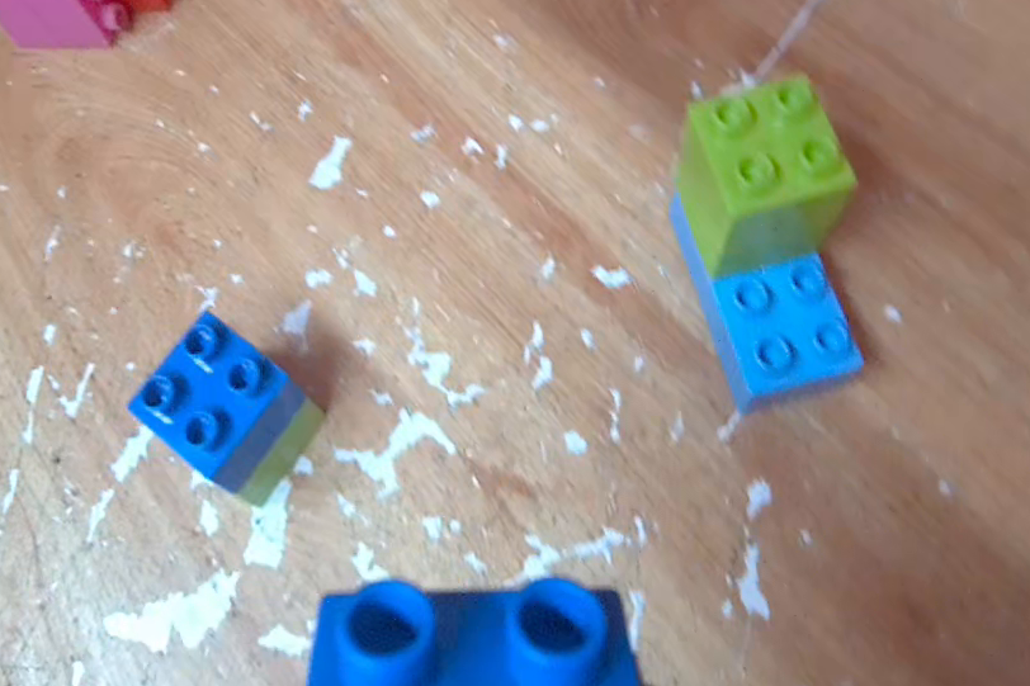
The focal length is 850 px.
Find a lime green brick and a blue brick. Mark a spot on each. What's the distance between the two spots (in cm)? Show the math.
Lime green brick: pixel (765, 175), depth ≈ 21.2 cm
Blue brick: pixel (782, 329), depth ≈ 23.2 cm
Gap in the image plane ≈ 3.9 cm
Depth gap = 23.2 − 21.2 = 2.0 cm
Total distance = √(gap in the image plane² + depth gap²) = √(3.9² + 2.0²) = 4.4 cm
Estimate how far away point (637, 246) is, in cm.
27.0
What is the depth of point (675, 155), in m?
0.281
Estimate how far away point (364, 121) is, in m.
0.300
